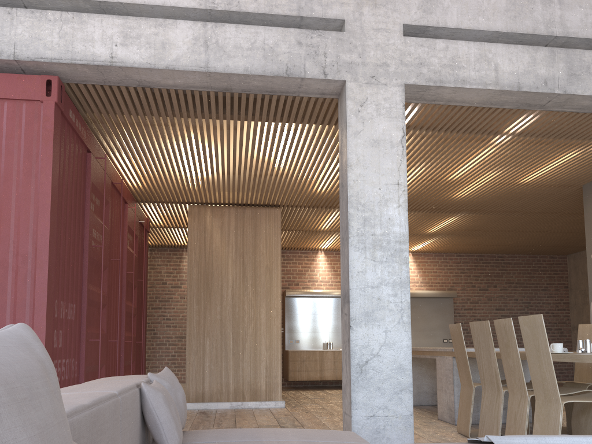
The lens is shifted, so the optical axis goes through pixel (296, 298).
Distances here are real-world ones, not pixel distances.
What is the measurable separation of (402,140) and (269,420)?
389 cm

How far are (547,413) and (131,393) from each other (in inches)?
127

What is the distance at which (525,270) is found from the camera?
13.0 metres

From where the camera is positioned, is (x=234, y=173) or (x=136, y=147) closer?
(x=136, y=147)

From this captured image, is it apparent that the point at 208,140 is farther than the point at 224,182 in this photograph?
No

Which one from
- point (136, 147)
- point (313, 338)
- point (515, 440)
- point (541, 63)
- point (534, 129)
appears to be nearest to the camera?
point (515, 440)

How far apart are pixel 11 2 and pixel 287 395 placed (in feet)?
24.6

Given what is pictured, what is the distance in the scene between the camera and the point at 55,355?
169 inches

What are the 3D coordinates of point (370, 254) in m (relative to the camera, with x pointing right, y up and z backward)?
(0.63, 0.37, -4.29)

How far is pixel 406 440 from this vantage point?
4.17 meters

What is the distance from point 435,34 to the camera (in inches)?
185

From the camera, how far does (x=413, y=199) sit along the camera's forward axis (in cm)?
809

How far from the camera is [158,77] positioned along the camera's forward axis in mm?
4337

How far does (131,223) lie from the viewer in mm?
7344

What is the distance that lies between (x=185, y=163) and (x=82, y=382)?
10.0 ft

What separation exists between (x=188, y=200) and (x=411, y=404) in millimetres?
5234

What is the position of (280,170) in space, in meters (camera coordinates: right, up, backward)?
(-0.23, 1.85, -7.37)

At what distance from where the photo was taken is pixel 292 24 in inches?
178

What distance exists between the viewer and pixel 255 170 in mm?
6673

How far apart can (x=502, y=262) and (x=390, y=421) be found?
10.0 m

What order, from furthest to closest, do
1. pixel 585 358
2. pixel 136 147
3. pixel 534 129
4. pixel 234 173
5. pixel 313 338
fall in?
pixel 313 338 > pixel 234 173 > pixel 136 147 > pixel 534 129 > pixel 585 358

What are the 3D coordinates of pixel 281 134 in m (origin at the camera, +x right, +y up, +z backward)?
(-0.15, 1.79, -5.55)
